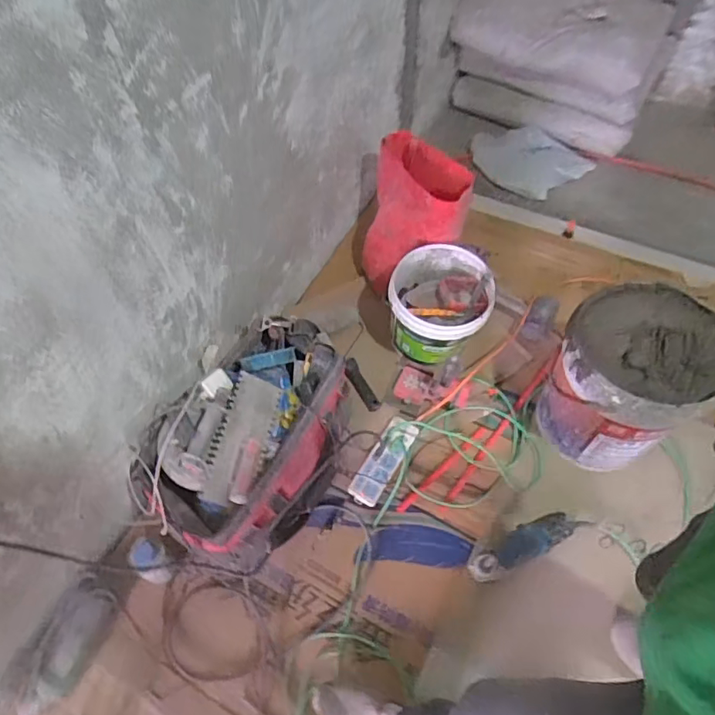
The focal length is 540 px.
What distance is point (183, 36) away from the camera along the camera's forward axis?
2.691ft

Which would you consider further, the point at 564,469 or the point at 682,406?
the point at 564,469

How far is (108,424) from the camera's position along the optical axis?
1017mm

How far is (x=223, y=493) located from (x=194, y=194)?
56.8cm

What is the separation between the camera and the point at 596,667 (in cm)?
106.6

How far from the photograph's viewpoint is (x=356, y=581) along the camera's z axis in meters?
1.19

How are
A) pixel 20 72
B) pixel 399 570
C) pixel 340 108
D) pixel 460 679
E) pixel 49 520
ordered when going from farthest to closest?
pixel 340 108, pixel 399 570, pixel 460 679, pixel 49 520, pixel 20 72

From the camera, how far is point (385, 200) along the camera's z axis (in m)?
1.49

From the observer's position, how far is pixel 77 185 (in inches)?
29.53

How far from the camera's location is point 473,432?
4.470 feet

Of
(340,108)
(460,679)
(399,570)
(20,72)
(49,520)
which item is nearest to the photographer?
(20,72)

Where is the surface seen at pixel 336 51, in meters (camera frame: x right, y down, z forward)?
(-0.049, -0.675, 1.220)

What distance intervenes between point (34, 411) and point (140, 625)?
54.6 centimetres

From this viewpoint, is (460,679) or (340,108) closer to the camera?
(460,679)

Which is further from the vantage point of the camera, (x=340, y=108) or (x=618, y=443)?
(x=340, y=108)

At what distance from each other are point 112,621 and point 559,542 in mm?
969

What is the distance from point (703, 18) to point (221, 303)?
164.9 centimetres

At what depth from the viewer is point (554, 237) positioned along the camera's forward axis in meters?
1.67

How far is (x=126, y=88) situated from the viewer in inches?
30.13

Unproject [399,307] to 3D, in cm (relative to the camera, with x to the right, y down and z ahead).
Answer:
(9.9, -11.8, 131.3)

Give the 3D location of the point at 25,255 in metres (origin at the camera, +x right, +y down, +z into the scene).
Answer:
(-0.449, -0.138, 0.714)

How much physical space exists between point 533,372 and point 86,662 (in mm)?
1256

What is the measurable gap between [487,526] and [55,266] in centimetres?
101.0
